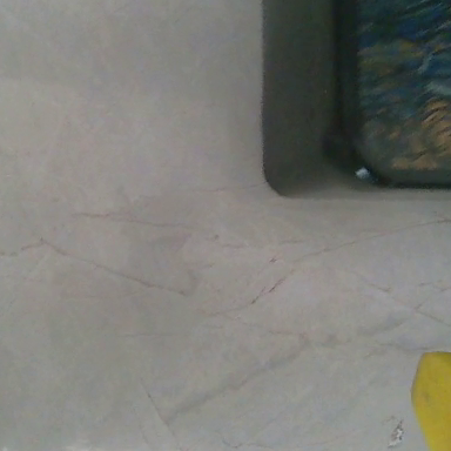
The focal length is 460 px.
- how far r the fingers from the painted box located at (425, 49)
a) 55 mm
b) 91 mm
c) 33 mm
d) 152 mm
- b
